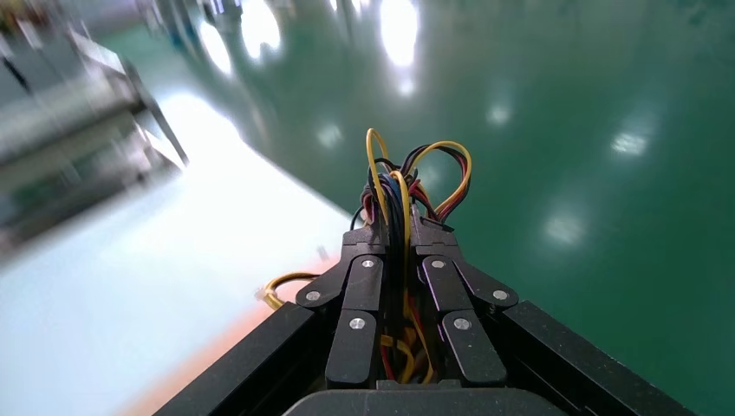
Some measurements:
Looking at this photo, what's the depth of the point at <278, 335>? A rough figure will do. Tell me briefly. Somewhere near 87 millimetres.
